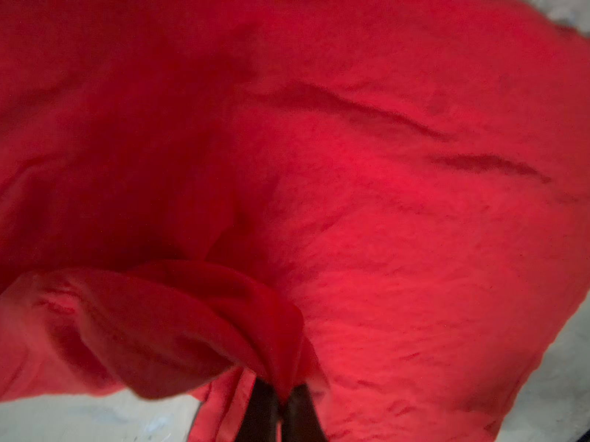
> Of the point at <268, 208> and the point at <389, 424>, which lies nearer to the camera?
Options: the point at <268, 208> | the point at <389, 424>
the point at <268, 208>
> How far back is the point at <575, 319> relative to the point at <99, 240>, as seen by the camera?
Options: 0.55 m | 0.25 m | 0.37 m | 0.17 m
0.17 m
> Who's closer to the camera, the point at <471, 375> or the point at <462, 108>?
Options: the point at <471, 375> | the point at <462, 108>
the point at <462, 108>
> Check whether the distance from the camera to the point at <364, 220> exceeds 0.09 m.
Options: No | Yes
Yes
> In three-dimensional space, how far apart are the point at <268, 208> and the point at <471, 375>?
Options: 0.06 m | 0.18 m | 0.30 m | 0.11 m
0.30 m
> Report the point-to-point distance between the point at <389, 424> and the point at <364, 220>.
Options: 0.14 m | 0.08 m | 0.23 m
0.23 m
